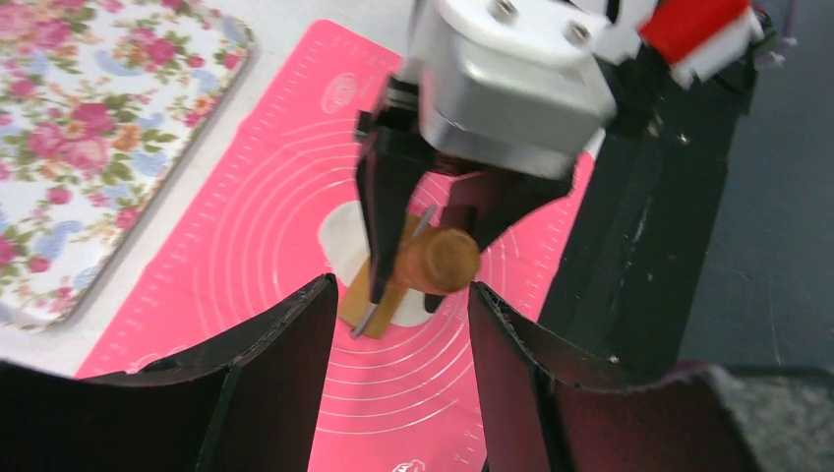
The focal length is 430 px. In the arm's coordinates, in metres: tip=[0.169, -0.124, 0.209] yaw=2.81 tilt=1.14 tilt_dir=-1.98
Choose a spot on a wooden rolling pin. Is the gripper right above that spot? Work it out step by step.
Wooden rolling pin: pixel (439, 258)
Where the gripper would land: (369, 323)
Gap right in the image ≈ 0.016 m
Gap up in the image ≈ 0.014 m
Image right, in the arm's axes = (cos(yaw), sin(yaw)) = (cos(2.81), sin(2.81)) = (-0.946, 0.326)
Image up, in the arm's axes = (-sin(yaw), cos(yaw)) = (-0.326, -0.946)
Move = gap right × image right + gap up × image up = 0.016 × (-0.946, 0.326) + 0.014 × (-0.326, -0.946) = (-0.020, -0.008) m
New position = tip + move = (0.169, -0.124) + (-0.020, -0.008) = (0.149, -0.132) m
Distance to move = √((-0.020)² + (-0.008)²) = 0.022 m
Lined up (within 0.02 m)? 0.022 ≥ 0.02, so no
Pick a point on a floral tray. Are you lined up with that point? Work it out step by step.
Floral tray: pixel (120, 68)
Where the gripper would land: (369, 323)
Gap right in the image ≈ -0.220 m
Gap up in the image ≈ 0.209 m
Image right, in the arm's axes = (cos(yaw), sin(yaw)) = (cos(2.81), sin(2.81)) = (-0.946, 0.326)
Image up, in the arm's axes = (-sin(yaw), cos(yaw)) = (-0.326, -0.946)
Move = gap right × image right + gap up × image up = -0.220 × (-0.946, 0.326) + 0.209 × (-0.326, -0.946) = (0.140, -0.269) m
New position = tip + move = (0.169, -0.124) + (0.140, -0.269) = (0.309, -0.393) m
Distance to move = √(0.140² + (-0.269)²) = 0.303 m
Lined up (within 0.02 m)? 0.303 ≥ 0.02, so no
